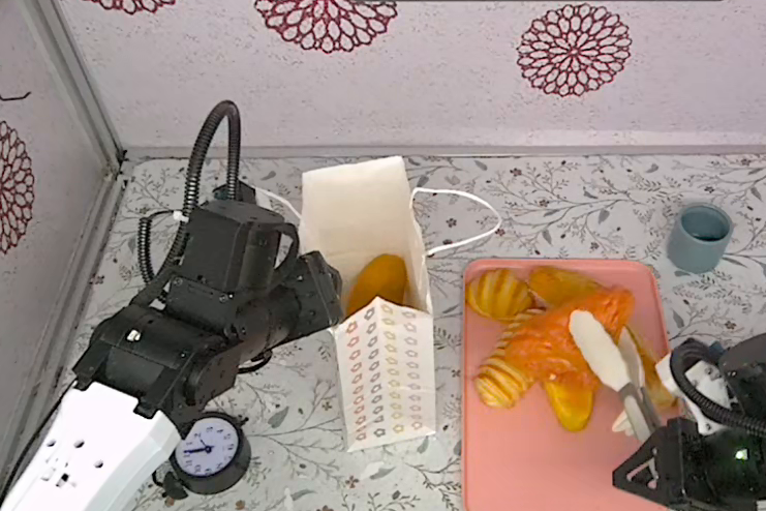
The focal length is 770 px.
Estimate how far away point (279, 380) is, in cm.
98.5
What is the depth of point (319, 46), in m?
1.139
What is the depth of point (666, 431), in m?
0.630
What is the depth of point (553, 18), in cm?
110.5
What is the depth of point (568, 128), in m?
1.267
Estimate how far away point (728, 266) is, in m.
1.102
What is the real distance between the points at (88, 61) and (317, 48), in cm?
34.2
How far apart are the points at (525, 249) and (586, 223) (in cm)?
10.6
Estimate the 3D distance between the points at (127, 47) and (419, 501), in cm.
76.0
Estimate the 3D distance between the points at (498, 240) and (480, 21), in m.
0.318
